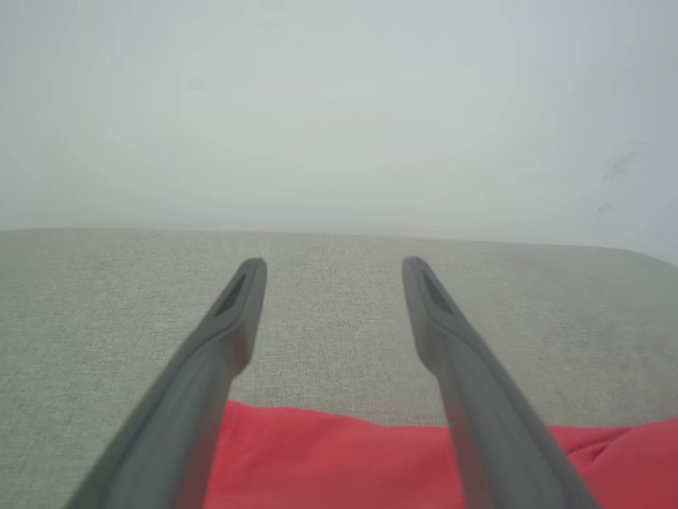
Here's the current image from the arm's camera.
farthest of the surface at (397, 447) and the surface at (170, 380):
The surface at (397, 447).
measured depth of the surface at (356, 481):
0.20m.
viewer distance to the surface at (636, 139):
0.67m.
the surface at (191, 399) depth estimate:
0.06m.
